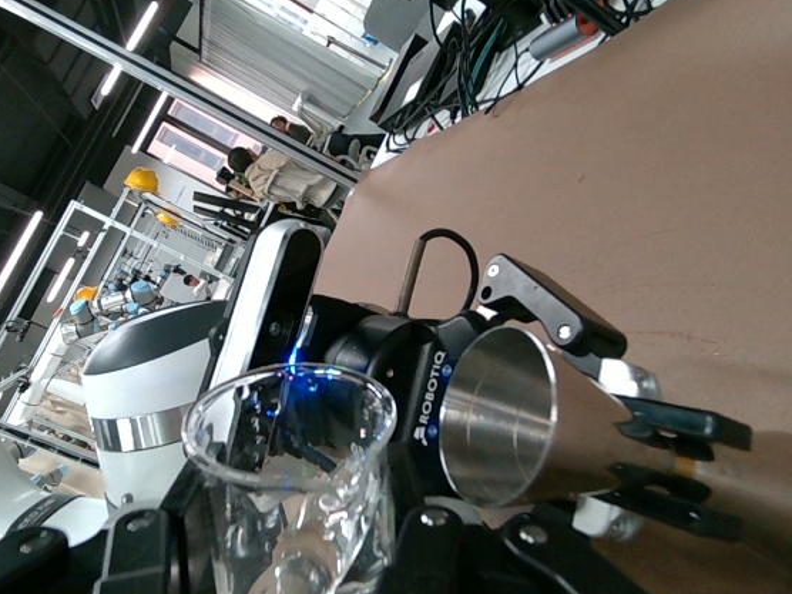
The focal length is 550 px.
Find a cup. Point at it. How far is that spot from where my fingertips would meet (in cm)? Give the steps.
Where the fingertips would meet: at (303, 466), depth: about 16.4 cm
Cup: at (287, 440), depth: about 16.8 cm
Ahead = object depth - fingertip depth = 16.8 - 16.4 = 0.4 cm
Right of the fingertips: about -0.5 cm
Down from the fingertips: about -0.6 cm
Straight-line distance = sqrt(ahead^2 + right^2 + down^2) = sqrt(0.4^2 + (-0.5)^2 + (-0.6)^2) = 0.9 cm
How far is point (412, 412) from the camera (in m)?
0.244
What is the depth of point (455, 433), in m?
0.203
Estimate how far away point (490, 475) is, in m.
0.182
